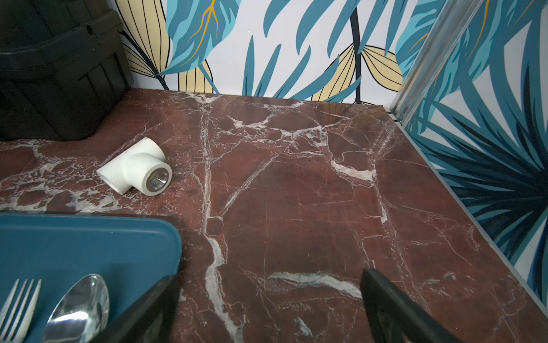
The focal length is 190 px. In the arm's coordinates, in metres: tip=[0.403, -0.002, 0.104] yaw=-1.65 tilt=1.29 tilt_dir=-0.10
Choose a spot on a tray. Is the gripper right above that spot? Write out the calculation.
Tray: at (54, 248)
Going straight down, the gripper lands at: (262, 322)
Error right in the picture ≈ -0.192 m
Error up in the picture ≈ 0.046 m
Picture right, in the arm's axes = (cos(yaw), sin(yaw)) = (cos(-1.65), sin(-1.65)) = (-0.079, -0.997)
Picture up, in the arm's axes = (-sin(yaw), cos(yaw)) = (0.997, -0.079)
Move = error right × picture right + error up × picture up = -0.192 × (-0.079, -0.997) + 0.046 × (0.997, -0.079) = (0.061, 0.188) m
Target = tip + move = (0.403, -0.002) + (0.061, 0.188) = (0.464, 0.186) m
Length of the move = √(0.061² + 0.188²) = 0.198 m
Lined up (within 0.02 m)? 0.198 ≥ 0.02, so no
